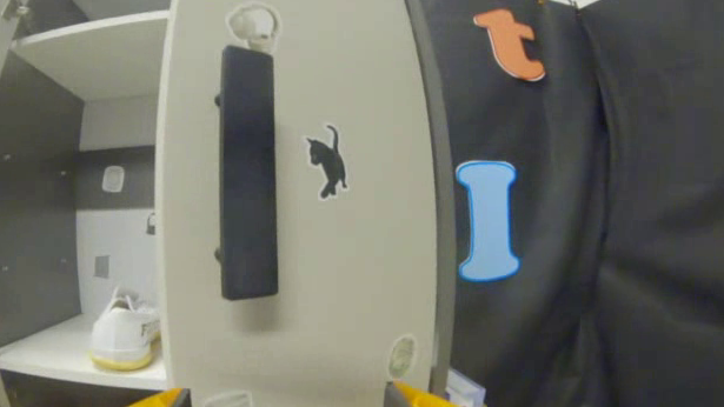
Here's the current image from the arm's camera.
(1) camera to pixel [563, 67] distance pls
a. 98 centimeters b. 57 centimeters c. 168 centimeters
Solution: a
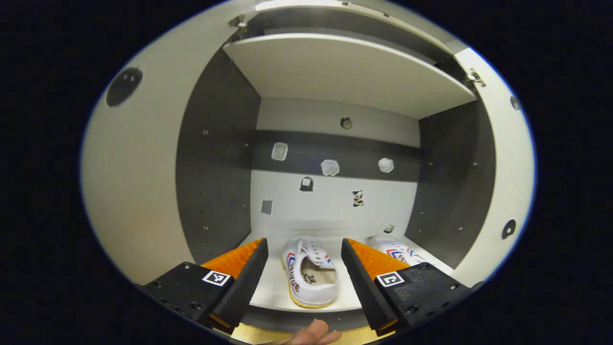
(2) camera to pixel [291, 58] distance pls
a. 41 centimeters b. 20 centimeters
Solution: b
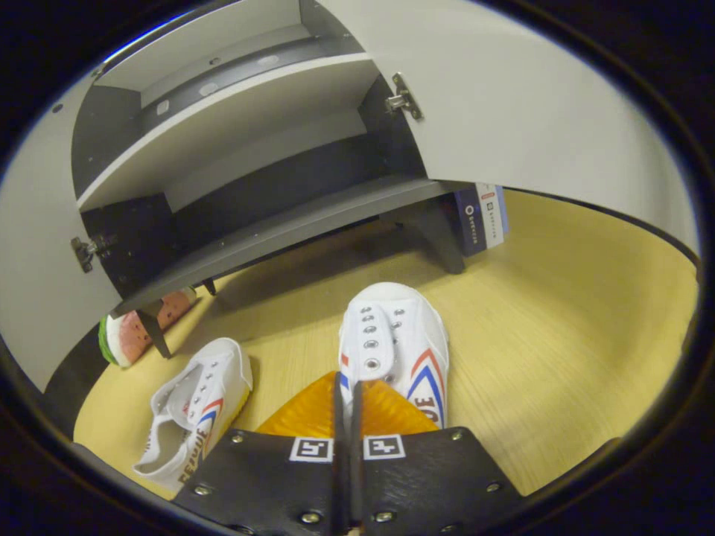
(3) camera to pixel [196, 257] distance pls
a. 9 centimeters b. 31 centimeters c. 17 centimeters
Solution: b
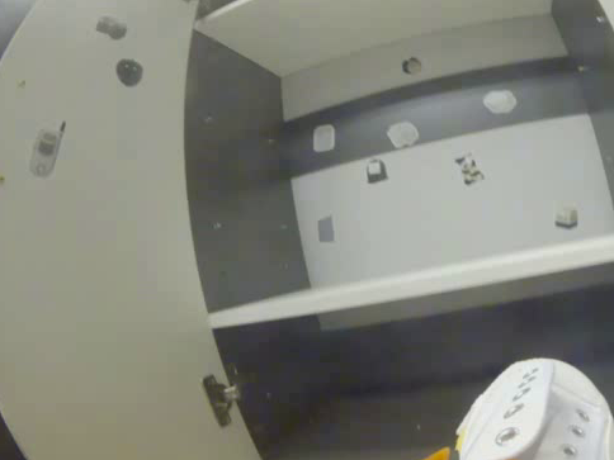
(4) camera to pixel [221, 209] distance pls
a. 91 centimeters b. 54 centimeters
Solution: b
